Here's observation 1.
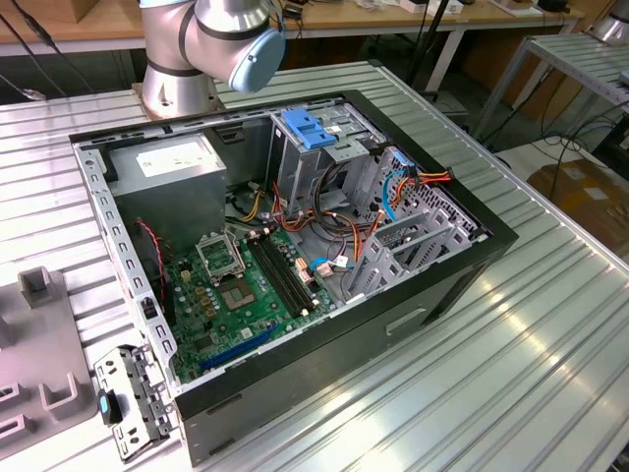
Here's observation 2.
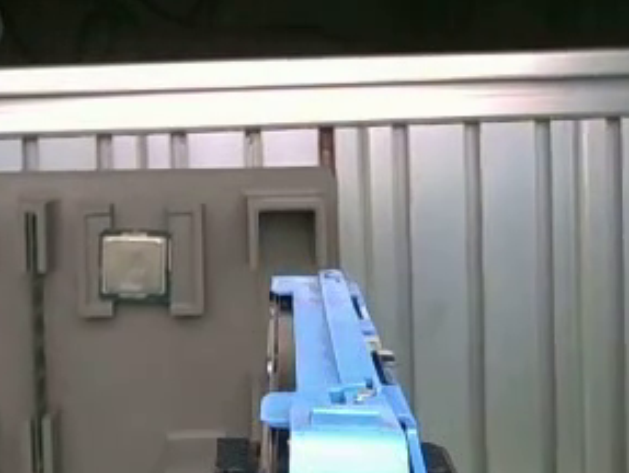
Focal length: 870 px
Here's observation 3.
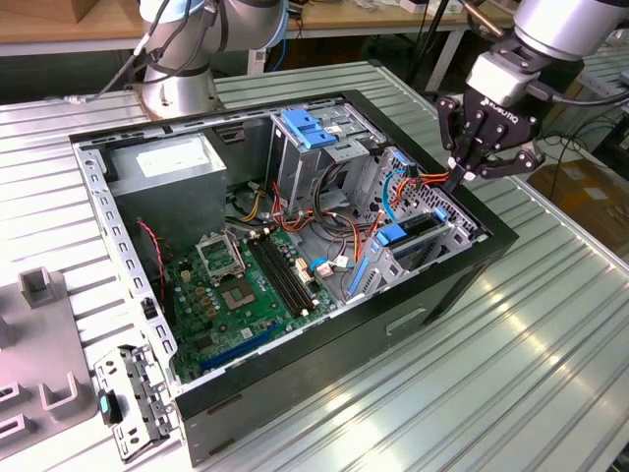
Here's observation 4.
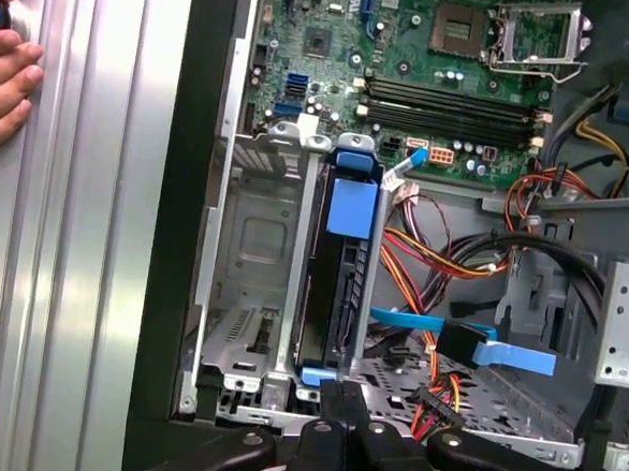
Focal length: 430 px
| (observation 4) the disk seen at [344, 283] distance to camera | 0.21 m. |
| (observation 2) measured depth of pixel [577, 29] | 1.32 m. |
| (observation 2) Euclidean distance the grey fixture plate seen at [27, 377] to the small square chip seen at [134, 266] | 0.09 m. |
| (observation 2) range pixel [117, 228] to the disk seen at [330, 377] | 0.31 m. |
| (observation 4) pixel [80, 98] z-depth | 0.35 m. |
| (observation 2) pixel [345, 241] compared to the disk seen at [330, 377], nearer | The disk seen at [330, 377]. |
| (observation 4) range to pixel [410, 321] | 0.25 m. |
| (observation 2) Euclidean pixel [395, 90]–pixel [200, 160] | 0.11 m. |
